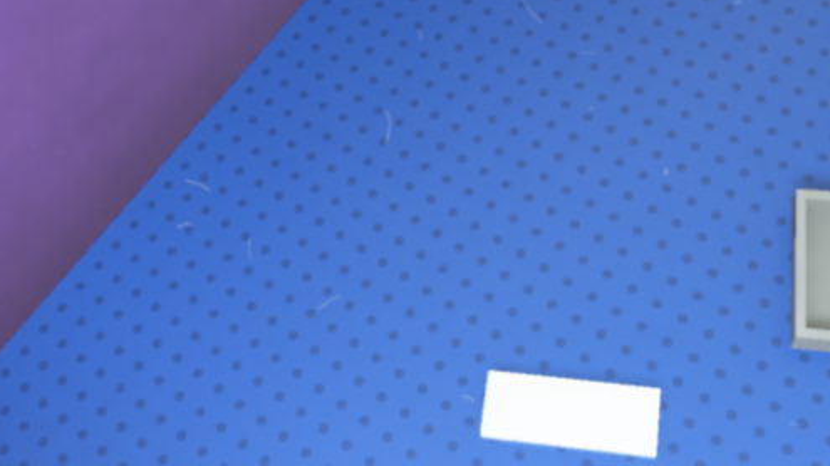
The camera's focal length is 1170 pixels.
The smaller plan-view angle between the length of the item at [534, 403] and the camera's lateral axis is 9°.
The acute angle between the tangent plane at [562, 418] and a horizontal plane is 0°.
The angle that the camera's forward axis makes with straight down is 26°.
